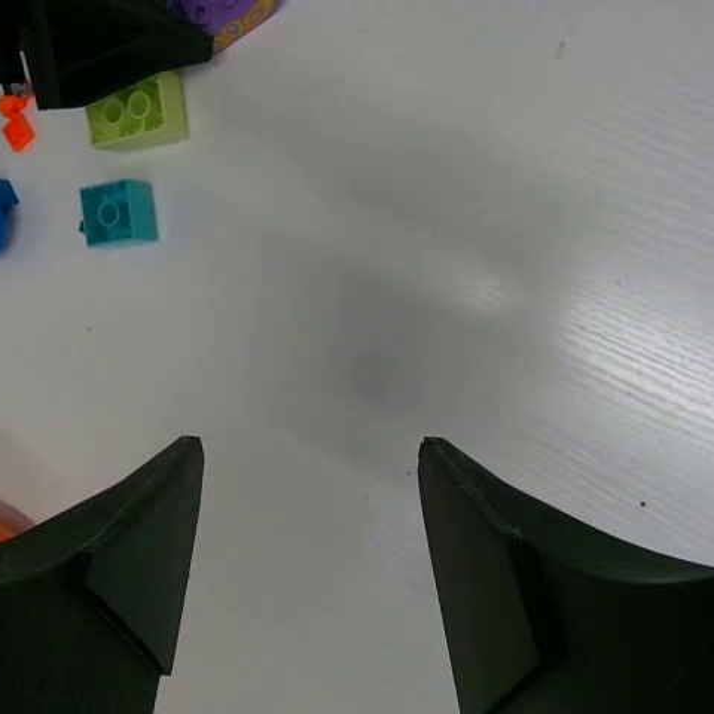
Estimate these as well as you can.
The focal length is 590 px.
left/right distance from the fingertips to the lime-green lego at pixel (146, 115)
Report lengths in millimeters. Roughly is fine.
83 millimetres to the left.
How far away from the fingertips is the square teal plastic brick at pixel (119, 208)? Report lengths in millimeters. Roughly is fine.
214 millimetres.
Is the gripper going to be short of the lime-green lego at pixel (146, 115) even after moving 300 millimetres in the direction it points? (Y/N)
N.
